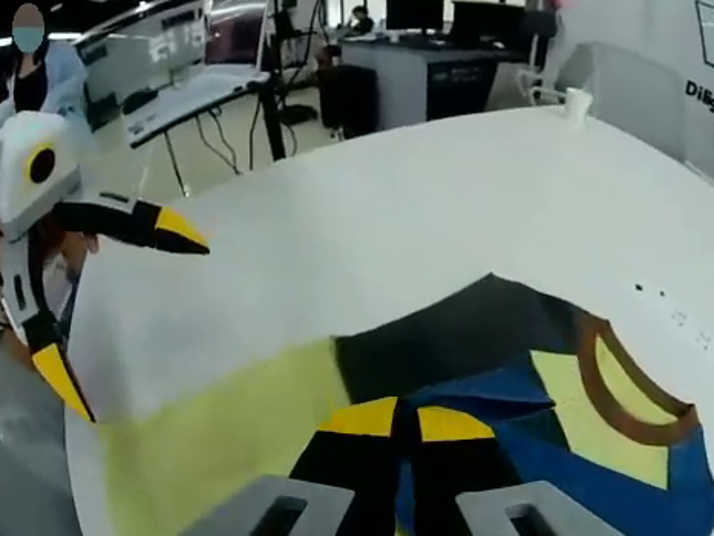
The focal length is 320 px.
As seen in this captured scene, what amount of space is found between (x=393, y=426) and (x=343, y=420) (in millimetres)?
16

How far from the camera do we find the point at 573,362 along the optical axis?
20.2 cm

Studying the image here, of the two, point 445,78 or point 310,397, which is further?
point 445,78

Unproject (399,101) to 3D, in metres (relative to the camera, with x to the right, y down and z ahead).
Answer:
(0.268, -1.156, 2.035)

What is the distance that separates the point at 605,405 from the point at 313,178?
1.405ft

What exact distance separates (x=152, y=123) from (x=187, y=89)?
7.64 inches

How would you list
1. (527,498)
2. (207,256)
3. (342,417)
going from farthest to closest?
(207,256) > (342,417) > (527,498)

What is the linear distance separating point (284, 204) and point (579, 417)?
15.10 inches

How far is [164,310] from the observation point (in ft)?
0.942

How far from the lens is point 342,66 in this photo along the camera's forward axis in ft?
7.484

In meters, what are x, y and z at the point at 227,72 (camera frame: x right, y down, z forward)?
(-0.276, -0.385, 0.532)

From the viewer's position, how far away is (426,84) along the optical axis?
5.724ft

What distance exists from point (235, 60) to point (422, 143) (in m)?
0.398

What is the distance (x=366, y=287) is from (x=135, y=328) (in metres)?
0.242

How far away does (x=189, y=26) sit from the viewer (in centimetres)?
390.0

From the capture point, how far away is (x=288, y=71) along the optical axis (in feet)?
11.358

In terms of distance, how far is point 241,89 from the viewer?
455mm

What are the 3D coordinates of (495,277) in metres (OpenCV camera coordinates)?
(0.123, 0.010, 0.271)

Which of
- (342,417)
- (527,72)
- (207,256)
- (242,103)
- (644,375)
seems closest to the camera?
(342,417)

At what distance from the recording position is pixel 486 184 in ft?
1.301

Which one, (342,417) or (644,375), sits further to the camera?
(644,375)

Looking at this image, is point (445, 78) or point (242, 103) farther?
point (242, 103)

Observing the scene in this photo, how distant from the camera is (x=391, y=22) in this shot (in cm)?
201.7
